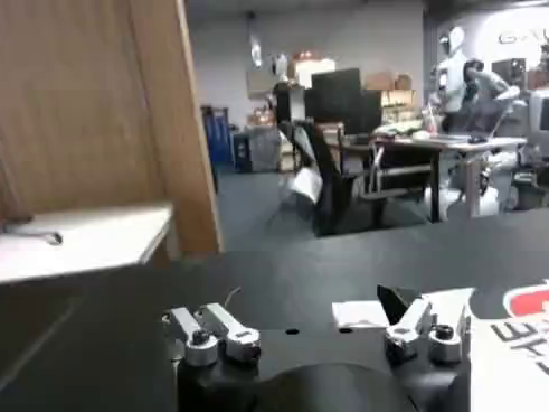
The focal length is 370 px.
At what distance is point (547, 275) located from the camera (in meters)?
0.452

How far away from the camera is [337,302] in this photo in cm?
46.4

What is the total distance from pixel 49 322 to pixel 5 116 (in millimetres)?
1104

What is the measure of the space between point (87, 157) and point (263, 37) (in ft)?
18.477

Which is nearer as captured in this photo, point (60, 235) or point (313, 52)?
point (60, 235)

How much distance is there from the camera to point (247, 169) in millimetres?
6669

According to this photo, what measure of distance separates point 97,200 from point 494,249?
1.342m

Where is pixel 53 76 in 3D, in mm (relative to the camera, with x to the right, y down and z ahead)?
(-759, -444, 1302)

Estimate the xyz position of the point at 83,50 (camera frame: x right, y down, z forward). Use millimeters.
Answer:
(-659, -536, 1304)

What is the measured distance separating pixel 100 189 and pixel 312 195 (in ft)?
8.130

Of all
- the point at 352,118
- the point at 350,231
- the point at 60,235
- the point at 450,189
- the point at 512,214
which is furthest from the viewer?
the point at 450,189

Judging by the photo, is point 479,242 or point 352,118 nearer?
point 479,242

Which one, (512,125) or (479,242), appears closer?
(479,242)

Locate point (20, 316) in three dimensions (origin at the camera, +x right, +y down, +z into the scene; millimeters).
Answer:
(-360, 157, 541)

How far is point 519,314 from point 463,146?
149.7 centimetres

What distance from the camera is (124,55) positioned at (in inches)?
52.74

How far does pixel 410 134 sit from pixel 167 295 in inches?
85.78

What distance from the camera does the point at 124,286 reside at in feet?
1.953

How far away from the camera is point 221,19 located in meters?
6.291

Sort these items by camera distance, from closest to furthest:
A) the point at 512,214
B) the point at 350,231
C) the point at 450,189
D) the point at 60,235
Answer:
the point at 512,214, the point at 60,235, the point at 350,231, the point at 450,189

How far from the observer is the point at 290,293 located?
1.649 ft

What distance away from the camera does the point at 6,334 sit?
497 millimetres

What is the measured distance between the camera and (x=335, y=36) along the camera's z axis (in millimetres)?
6147
